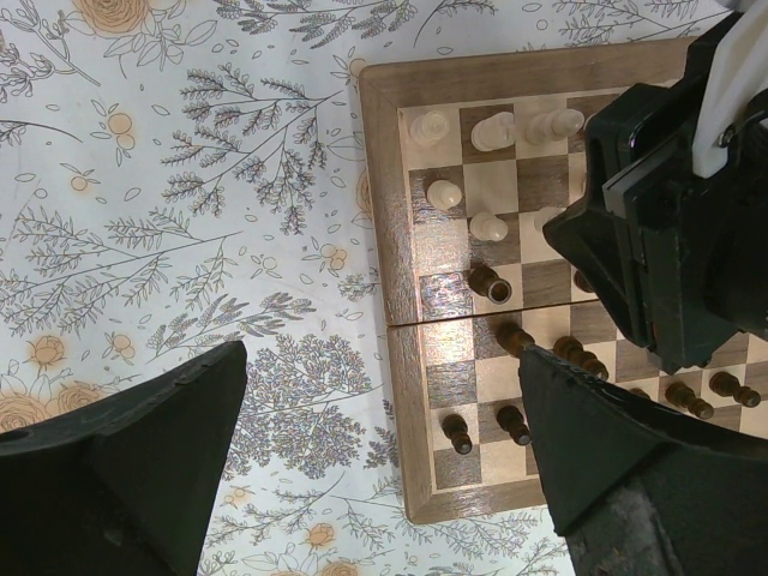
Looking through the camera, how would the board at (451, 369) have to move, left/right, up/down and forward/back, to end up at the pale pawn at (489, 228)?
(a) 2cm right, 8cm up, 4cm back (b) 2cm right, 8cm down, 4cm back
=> a
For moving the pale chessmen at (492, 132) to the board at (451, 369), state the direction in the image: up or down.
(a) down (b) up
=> a
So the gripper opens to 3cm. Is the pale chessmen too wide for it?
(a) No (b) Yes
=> a
